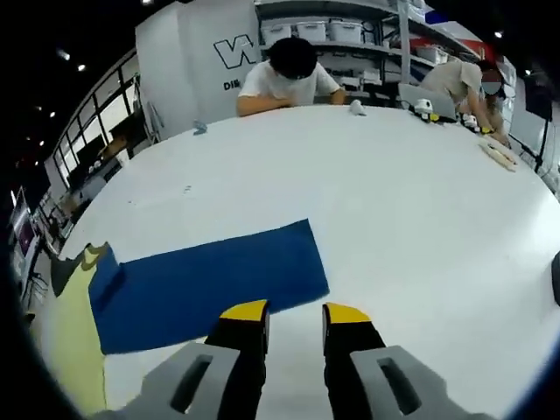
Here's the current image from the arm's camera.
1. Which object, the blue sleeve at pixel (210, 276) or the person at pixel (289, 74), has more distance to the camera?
The person, by depth.
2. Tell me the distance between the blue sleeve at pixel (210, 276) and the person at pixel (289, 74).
That's roughly 0.830m.
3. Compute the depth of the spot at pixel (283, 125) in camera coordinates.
The spot at pixel (283, 125) sits about 0.499m away.
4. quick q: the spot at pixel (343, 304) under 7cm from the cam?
No.
